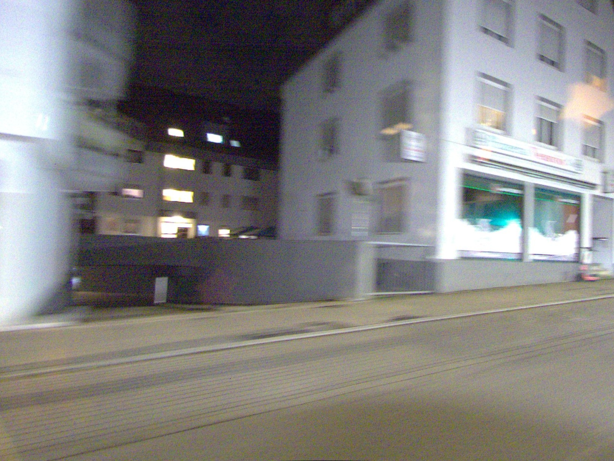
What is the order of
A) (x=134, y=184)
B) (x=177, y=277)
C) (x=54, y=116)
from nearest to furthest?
(x=54, y=116) → (x=177, y=277) → (x=134, y=184)

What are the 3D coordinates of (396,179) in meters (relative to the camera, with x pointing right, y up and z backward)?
(2.93, 1.61, -12.26)

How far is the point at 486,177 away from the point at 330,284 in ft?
19.1

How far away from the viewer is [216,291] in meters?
21.0

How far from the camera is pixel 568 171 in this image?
1352 cm

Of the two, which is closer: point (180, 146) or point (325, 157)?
point (325, 157)

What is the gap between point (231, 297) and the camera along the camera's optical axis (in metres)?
18.2

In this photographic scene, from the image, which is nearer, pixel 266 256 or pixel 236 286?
pixel 266 256

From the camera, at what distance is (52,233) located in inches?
426

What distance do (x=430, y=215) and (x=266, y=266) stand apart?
6711 mm

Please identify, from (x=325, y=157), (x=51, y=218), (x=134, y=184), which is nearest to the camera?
(x=51, y=218)

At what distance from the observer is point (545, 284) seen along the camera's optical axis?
11.9 meters

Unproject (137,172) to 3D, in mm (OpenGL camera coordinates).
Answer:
(-13848, 4547, -31797)

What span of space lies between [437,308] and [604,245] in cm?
1214

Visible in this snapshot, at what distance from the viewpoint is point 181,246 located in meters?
25.2

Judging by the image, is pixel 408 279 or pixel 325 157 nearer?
pixel 408 279

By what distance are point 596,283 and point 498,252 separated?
3.84 metres

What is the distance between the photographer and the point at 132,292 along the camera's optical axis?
26839mm

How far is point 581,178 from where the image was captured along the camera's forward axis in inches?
549

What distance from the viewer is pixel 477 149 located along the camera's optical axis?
36.7 ft

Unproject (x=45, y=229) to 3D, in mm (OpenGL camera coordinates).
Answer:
(-6341, 27, -9546)

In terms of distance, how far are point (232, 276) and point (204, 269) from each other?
6.25 m

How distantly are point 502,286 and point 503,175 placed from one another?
11.0ft
